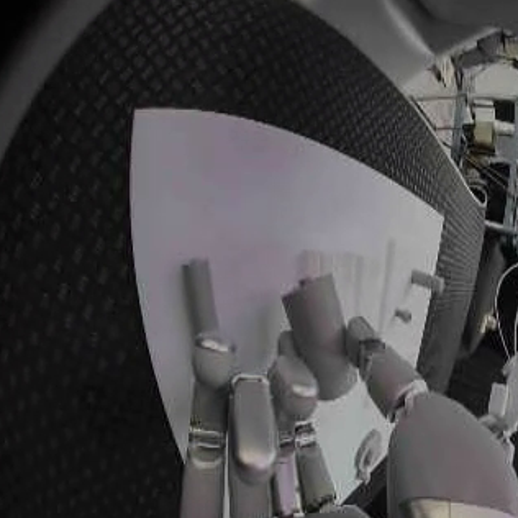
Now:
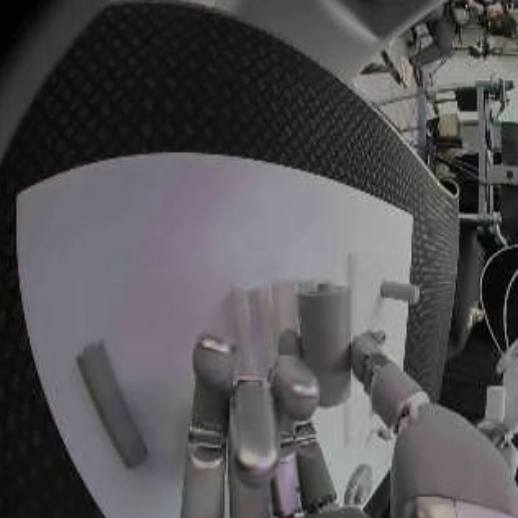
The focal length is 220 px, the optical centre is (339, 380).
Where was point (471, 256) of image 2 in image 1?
[491, 264]
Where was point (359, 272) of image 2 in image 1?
[396, 257]
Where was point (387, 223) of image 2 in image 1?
[420, 219]
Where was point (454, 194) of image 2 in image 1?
[482, 202]
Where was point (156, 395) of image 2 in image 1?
[234, 318]
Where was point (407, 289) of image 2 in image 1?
[432, 280]
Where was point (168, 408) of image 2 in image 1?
[240, 332]
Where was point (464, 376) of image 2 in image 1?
[471, 380]
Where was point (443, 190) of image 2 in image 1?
[472, 197]
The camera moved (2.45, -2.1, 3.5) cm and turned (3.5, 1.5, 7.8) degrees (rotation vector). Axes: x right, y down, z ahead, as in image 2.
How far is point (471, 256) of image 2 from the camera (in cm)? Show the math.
Same point in image 1: (491, 264)
Lens distortion: too large to triangulate
Depth by eye ≈ 110.8 cm
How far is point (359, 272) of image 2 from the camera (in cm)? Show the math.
Same point in image 1: (396, 257)
Lens distortion: too large to triangulate
Depth by eye ≈ 20.6 cm
